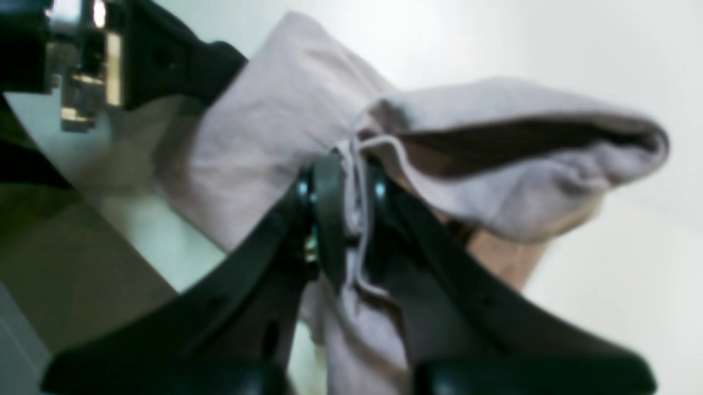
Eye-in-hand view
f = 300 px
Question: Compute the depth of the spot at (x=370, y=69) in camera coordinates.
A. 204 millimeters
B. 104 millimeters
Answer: A

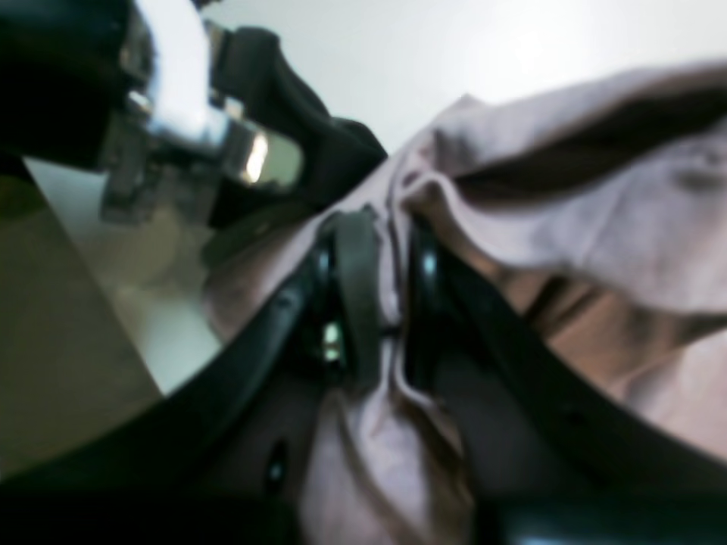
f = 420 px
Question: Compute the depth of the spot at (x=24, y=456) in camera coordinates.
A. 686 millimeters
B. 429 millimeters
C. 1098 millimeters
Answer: C

